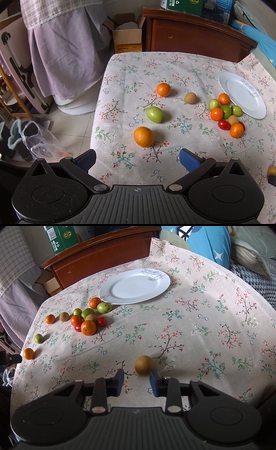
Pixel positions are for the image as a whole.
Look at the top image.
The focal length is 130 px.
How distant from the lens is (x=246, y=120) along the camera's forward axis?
0.251 meters

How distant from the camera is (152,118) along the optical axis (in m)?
0.235

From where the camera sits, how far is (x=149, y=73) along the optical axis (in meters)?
0.347

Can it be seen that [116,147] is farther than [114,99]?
No

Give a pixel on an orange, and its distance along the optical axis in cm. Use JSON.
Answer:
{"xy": [143, 136], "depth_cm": 19.4}

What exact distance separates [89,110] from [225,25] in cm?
74.5

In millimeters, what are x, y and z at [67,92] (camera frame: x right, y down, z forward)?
(-317, -118, 506)

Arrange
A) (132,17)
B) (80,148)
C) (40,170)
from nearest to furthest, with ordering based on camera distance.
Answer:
(40,170) → (80,148) → (132,17)

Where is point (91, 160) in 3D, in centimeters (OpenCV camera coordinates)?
(-4.8, 4.2, 12.0)

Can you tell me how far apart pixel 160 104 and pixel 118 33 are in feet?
1.331

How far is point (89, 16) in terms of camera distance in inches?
13.59

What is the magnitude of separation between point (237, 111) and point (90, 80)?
0.574 m

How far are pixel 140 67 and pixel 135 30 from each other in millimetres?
244

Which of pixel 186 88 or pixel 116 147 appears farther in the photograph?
pixel 186 88

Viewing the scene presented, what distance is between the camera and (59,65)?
0.428 m

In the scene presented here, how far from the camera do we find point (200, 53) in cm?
41.3

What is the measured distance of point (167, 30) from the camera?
13.71 inches

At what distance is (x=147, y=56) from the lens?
401 millimetres
